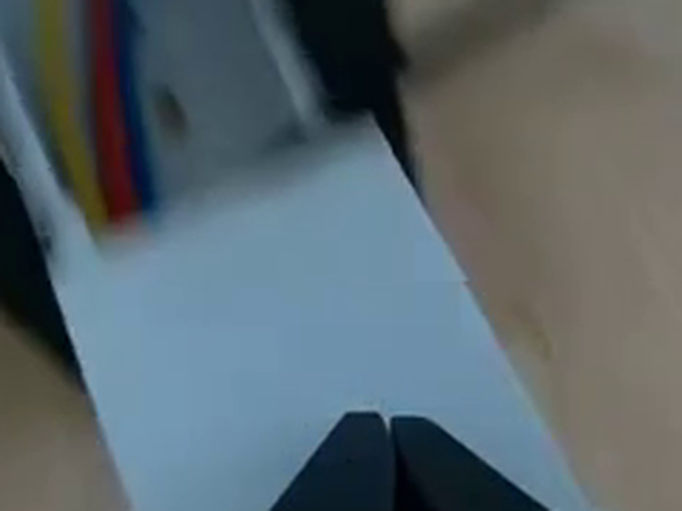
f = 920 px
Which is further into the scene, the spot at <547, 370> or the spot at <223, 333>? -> the spot at <547, 370>
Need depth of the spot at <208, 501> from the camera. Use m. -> 0.093 m
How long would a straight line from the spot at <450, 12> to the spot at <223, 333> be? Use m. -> 0.090 m
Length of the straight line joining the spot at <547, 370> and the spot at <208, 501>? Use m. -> 0.068 m
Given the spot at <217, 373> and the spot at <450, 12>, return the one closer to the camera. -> the spot at <217, 373>
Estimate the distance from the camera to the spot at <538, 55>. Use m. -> 0.162 m
